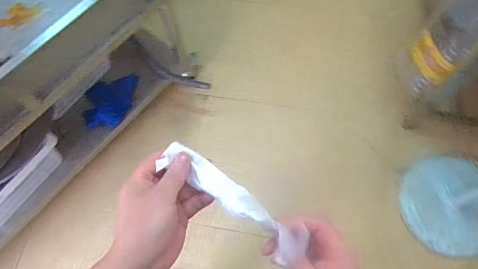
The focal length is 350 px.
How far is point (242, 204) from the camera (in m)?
0.343
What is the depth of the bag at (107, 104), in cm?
131.8
